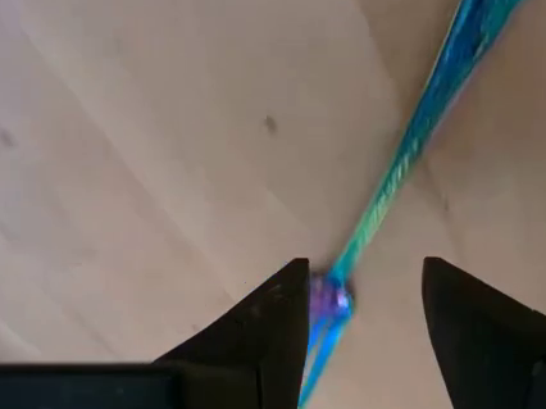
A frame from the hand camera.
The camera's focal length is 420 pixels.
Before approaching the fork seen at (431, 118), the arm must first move 0.016 meters to the right and 0.041 meters up.
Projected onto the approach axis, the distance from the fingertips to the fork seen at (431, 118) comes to 0.012 meters.
